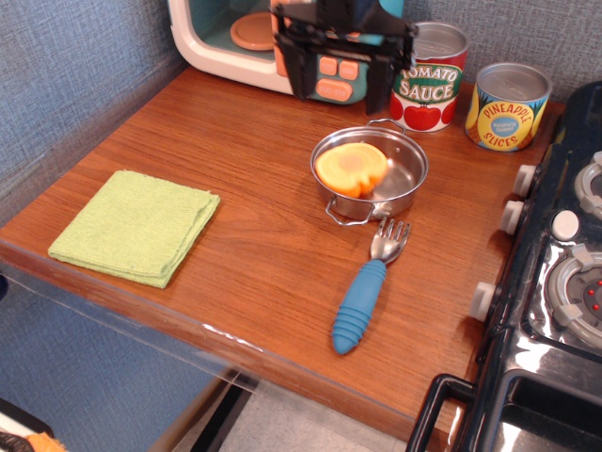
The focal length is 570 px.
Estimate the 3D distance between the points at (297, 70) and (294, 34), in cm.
2.5
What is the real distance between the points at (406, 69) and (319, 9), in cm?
6.8
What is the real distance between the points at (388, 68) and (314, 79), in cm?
7.7
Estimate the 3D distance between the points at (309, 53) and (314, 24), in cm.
3.7
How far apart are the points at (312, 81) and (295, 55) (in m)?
0.038
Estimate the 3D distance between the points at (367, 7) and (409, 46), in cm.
3.9
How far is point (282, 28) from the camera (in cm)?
39.9
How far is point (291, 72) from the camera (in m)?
0.409
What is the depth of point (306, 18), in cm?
37.7
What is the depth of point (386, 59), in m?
0.367
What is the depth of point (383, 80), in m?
0.379
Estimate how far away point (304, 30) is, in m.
0.399
